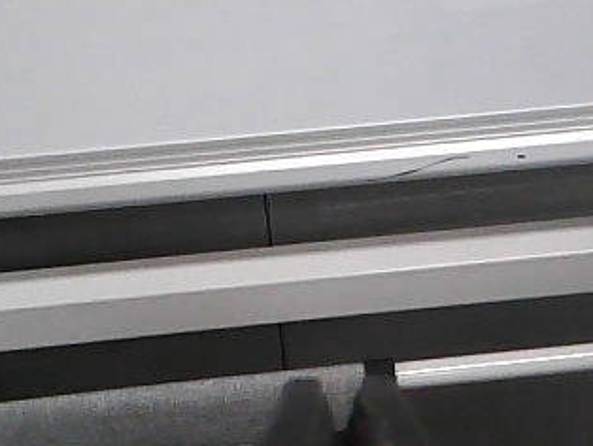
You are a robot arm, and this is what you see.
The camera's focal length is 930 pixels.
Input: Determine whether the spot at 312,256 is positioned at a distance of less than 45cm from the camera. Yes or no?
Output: Yes
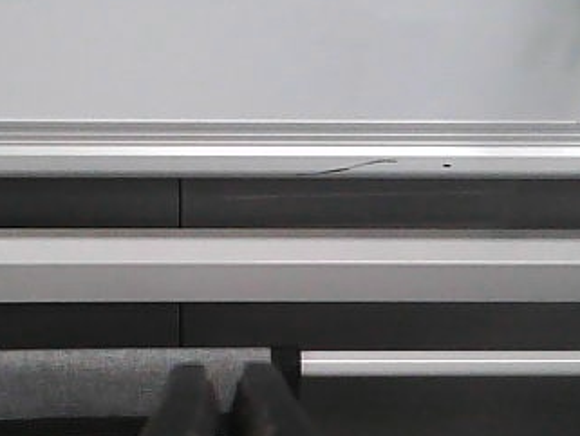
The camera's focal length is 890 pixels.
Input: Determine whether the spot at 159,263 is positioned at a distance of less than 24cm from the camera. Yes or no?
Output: No
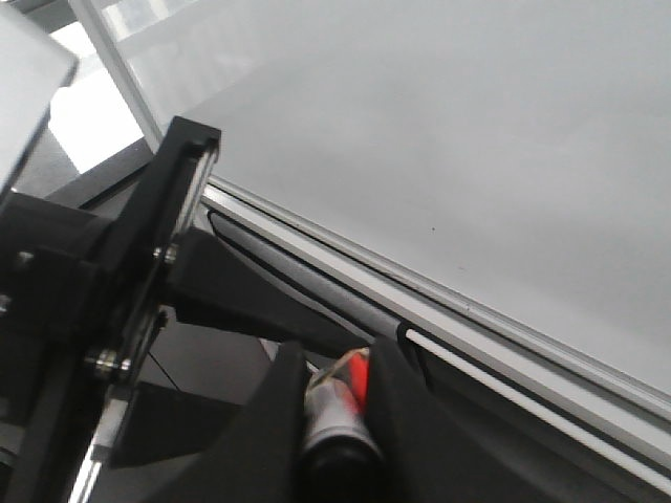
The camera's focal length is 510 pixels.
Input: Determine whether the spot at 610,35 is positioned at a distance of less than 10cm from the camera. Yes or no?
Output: No
